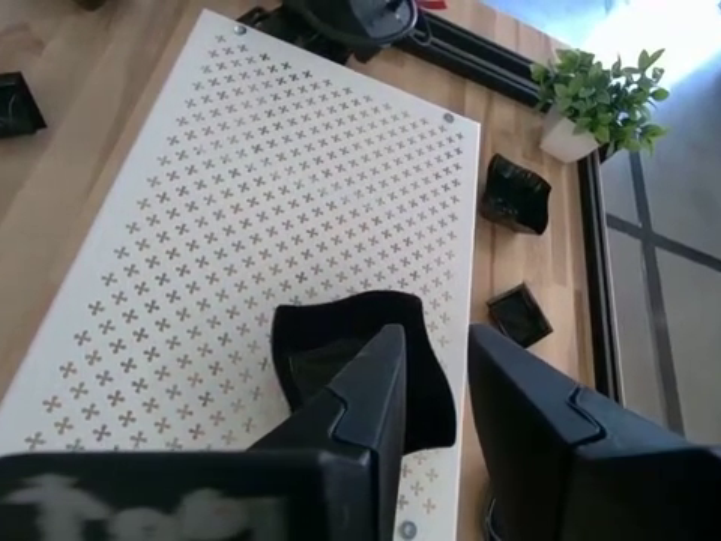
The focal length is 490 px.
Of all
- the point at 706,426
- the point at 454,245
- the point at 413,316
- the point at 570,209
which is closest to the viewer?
the point at 413,316

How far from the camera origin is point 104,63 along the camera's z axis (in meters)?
0.492

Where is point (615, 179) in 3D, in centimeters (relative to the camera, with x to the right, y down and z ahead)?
(115.0, -41.0, 211.1)

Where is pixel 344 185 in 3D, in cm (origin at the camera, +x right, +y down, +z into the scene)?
(-1.0, -5.8, 33.5)

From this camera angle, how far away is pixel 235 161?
0.315 m

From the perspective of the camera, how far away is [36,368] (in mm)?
236

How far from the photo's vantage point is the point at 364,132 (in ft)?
1.182

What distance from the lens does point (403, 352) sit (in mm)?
94

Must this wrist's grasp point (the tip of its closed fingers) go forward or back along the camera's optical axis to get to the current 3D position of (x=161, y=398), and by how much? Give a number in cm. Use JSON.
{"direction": "forward", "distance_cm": 13.9}

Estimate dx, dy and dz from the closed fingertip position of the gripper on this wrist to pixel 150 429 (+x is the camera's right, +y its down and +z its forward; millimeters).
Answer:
(-119, 58, 133)

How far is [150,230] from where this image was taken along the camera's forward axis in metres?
0.280

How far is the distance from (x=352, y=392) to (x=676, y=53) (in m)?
3.705

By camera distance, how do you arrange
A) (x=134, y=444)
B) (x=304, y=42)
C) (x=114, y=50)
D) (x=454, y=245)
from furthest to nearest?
(x=114, y=50) > (x=304, y=42) > (x=454, y=245) > (x=134, y=444)

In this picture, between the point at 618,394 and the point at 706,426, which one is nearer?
the point at 618,394

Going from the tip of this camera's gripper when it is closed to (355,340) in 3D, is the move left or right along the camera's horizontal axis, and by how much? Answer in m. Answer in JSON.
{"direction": "left", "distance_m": 0.022}

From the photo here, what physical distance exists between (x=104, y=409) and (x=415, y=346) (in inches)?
6.08

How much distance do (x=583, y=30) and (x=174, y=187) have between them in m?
2.943

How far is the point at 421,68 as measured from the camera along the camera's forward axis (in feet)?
2.121

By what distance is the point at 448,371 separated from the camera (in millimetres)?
304

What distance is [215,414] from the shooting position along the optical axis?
0.253 metres

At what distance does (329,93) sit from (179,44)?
262 mm

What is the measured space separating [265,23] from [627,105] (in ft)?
1.389

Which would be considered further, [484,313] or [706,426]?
[706,426]

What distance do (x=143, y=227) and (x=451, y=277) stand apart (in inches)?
7.55

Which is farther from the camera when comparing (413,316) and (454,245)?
(454,245)

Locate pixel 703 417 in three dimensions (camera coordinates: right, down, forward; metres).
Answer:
(1.278, 0.547, 1.710)

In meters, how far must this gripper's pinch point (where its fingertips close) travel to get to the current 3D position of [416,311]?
0.167
